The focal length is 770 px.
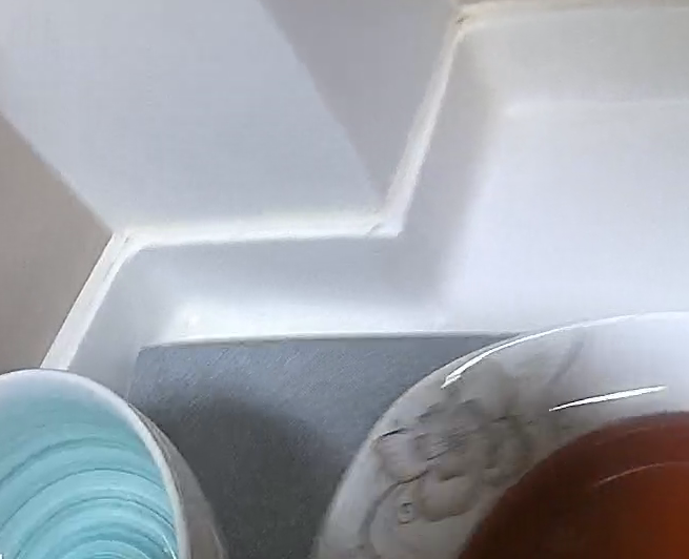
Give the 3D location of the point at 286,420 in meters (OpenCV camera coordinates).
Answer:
(-0.024, 0.059, 0.325)

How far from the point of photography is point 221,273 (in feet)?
1.209

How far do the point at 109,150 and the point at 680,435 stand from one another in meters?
0.254

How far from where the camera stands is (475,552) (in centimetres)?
24.3

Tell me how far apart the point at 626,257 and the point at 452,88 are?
0.115 m

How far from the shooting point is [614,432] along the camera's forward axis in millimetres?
245

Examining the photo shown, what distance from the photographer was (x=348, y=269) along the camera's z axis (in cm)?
33.9

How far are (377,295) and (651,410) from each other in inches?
5.31

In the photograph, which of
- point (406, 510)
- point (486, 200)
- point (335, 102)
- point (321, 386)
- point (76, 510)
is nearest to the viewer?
point (76, 510)

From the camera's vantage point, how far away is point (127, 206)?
364 millimetres

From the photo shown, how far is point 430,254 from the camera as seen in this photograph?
341 mm

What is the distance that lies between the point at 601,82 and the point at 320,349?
0.658 ft

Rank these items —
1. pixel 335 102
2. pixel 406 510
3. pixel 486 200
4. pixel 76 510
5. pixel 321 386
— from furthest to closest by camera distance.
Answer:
pixel 486 200 > pixel 321 386 > pixel 335 102 > pixel 406 510 > pixel 76 510

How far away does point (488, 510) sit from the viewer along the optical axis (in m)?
0.252

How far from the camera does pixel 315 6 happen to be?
0.281 metres

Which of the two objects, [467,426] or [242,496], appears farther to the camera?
[242,496]

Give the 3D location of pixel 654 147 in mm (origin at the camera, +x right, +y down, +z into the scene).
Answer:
(150, -68, 357)

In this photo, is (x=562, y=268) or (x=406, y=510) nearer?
(x=406, y=510)

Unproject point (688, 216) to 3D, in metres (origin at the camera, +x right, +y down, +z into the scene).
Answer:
(0.152, -0.033, 0.325)

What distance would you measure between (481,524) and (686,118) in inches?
9.22

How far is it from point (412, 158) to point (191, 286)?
12.5 centimetres

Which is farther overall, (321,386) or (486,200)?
(486,200)

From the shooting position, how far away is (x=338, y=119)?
0.956ft
